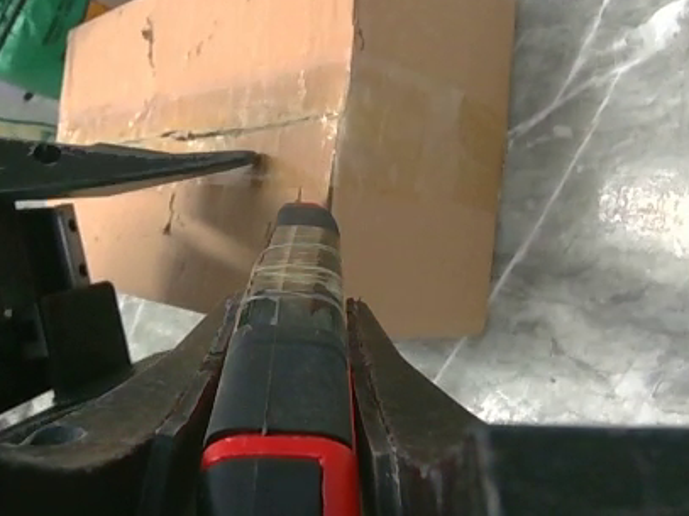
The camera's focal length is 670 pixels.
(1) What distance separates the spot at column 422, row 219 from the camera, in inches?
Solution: approx. 10.6 in
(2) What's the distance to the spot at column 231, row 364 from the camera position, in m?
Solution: approx. 0.094 m
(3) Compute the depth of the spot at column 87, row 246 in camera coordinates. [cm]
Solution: approx. 37.6 cm
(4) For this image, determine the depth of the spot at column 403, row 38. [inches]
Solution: approx. 9.9 in
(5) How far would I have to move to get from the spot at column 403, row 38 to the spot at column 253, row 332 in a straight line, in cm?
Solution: approx. 18.4 cm
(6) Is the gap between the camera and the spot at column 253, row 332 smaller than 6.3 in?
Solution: yes
